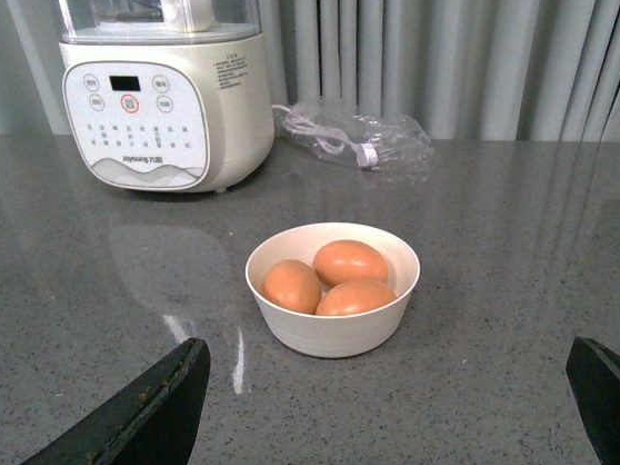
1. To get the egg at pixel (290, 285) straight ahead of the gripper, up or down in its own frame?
It's down.
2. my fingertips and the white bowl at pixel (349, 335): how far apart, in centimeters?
17.4 centimeters away.
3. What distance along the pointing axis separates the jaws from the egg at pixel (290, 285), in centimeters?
Approx. 16.9 centimeters.
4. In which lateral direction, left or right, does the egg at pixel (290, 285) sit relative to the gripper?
Left!
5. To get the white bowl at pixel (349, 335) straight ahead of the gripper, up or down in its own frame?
The gripper should go down.
